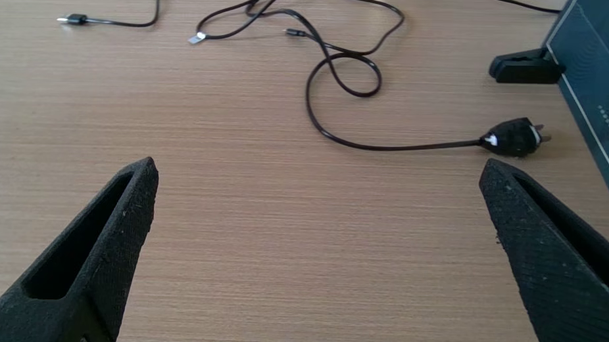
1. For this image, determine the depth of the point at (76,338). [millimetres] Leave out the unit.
69
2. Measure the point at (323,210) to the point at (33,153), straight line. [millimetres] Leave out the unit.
244
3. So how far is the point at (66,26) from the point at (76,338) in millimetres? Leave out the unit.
473
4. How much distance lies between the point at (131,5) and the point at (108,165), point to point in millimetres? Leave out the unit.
231
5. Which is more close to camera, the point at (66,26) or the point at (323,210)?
point at (323,210)
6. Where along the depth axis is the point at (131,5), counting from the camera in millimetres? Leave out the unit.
471
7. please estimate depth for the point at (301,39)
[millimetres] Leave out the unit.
440
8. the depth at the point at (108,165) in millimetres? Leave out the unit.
333
